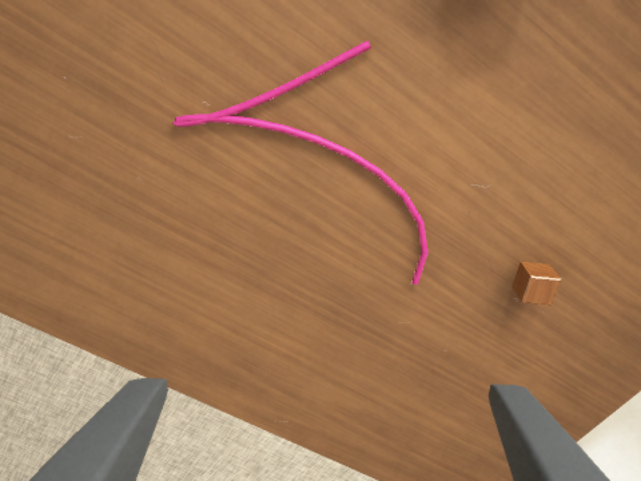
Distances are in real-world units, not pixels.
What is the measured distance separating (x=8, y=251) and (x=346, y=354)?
29.7 cm

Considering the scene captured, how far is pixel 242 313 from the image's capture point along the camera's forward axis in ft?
1.396

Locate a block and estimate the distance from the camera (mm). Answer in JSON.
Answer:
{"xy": [536, 283], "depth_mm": 375}

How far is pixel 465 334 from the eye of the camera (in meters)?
0.431

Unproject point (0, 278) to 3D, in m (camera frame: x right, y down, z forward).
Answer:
(-0.267, 0.032, 0.415)

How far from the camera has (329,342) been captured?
1.438ft

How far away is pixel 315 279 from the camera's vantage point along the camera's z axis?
1.339 ft

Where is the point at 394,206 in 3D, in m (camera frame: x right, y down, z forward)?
(0.059, -0.027, 0.376)

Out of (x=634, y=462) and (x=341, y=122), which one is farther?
(x=634, y=462)

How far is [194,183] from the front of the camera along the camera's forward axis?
372mm

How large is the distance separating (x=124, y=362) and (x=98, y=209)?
155 mm

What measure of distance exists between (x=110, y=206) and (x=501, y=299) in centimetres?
33.5

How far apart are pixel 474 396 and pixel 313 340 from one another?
17.3 cm

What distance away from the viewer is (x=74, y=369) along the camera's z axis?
5.252ft

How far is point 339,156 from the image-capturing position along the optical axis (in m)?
0.359

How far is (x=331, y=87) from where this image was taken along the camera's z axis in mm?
336
